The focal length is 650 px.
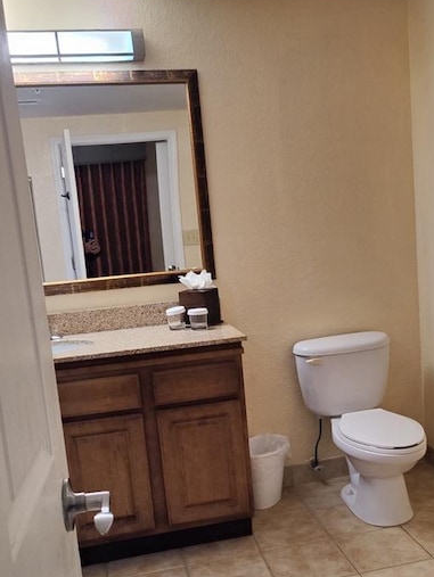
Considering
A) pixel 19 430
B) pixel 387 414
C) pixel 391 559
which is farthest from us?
pixel 387 414

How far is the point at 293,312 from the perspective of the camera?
126 inches

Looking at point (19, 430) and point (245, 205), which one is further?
point (245, 205)

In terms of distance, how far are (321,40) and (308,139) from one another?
1.50 feet

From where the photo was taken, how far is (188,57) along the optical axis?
305 cm

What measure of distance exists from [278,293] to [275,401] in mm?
542

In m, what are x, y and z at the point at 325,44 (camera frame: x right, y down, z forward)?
(0.52, -1.15, 3.16)

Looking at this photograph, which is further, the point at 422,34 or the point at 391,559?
the point at 422,34

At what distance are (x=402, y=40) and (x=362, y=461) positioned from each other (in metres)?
2.04

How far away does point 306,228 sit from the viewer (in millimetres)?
3199

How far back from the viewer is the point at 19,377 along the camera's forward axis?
79cm

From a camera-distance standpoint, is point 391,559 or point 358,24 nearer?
point 391,559

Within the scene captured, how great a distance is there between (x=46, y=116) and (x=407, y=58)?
1.74 m

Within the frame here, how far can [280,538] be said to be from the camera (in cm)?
272

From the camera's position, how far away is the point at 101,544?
8.67 feet

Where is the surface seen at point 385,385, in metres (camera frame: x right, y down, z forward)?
(0.83, 0.48, 3.13)

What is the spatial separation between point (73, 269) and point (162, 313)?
1.48ft

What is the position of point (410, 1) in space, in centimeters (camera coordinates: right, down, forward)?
(93, -137, 318)

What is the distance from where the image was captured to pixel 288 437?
3.25 metres

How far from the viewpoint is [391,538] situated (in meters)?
2.61

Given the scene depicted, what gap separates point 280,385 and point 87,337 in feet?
3.19

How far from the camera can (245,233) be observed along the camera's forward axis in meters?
3.15

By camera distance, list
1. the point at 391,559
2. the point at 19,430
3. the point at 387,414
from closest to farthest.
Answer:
the point at 19,430 → the point at 391,559 → the point at 387,414
